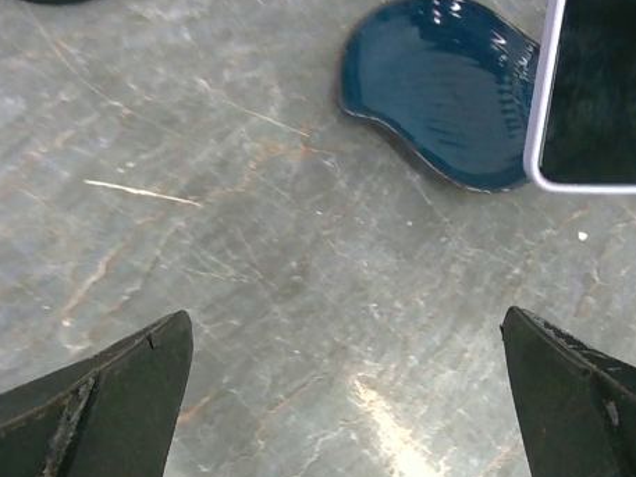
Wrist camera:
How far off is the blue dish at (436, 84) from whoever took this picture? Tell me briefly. About 40.2 cm.
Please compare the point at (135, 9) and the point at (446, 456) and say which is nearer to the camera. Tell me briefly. Should be the point at (446, 456).
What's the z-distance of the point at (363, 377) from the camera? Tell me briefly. Depth: 33.0 cm.
